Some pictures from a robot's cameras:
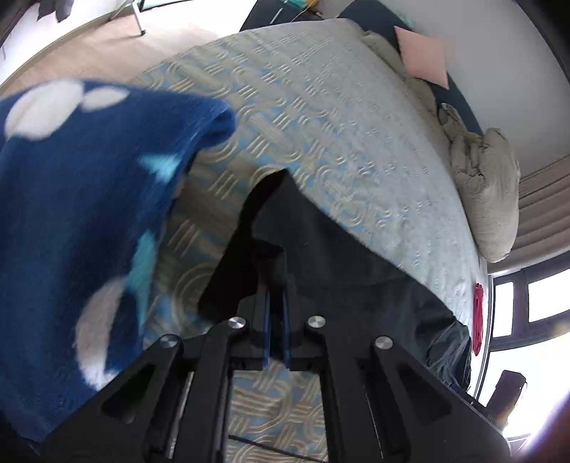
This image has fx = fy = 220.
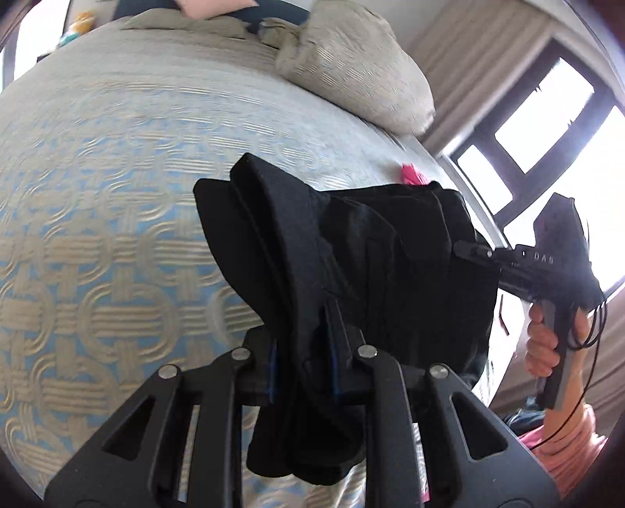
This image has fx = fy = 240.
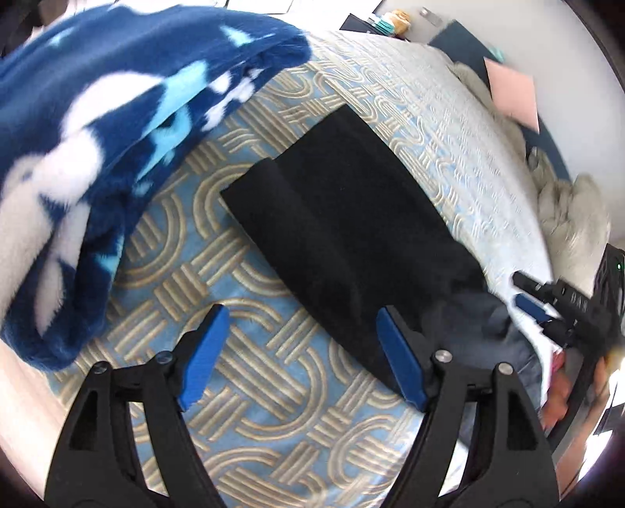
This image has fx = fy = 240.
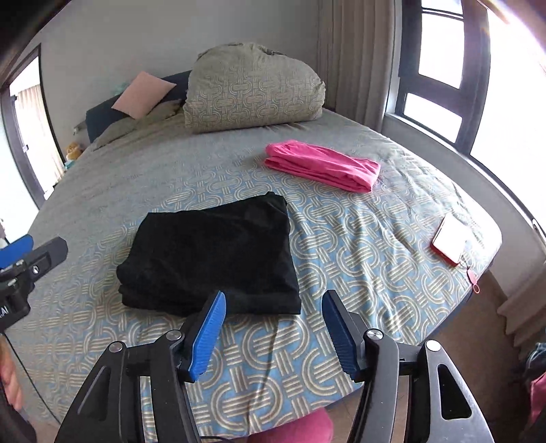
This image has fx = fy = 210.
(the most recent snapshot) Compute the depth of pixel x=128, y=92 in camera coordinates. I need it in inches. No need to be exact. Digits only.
40

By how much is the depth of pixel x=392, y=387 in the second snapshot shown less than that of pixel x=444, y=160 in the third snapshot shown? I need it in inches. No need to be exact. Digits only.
8

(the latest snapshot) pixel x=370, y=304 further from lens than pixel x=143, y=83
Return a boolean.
false

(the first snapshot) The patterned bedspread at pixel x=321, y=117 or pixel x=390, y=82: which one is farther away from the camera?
pixel x=390, y=82

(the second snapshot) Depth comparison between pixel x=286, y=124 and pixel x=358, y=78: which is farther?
pixel x=358, y=78

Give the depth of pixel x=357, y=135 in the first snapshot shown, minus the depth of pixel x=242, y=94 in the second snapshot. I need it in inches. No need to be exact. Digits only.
-4

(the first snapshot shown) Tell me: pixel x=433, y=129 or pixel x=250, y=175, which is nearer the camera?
pixel x=250, y=175

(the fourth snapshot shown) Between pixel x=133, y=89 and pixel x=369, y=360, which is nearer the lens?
pixel x=369, y=360

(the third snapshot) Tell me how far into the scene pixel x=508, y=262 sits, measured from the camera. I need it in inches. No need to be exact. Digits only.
11

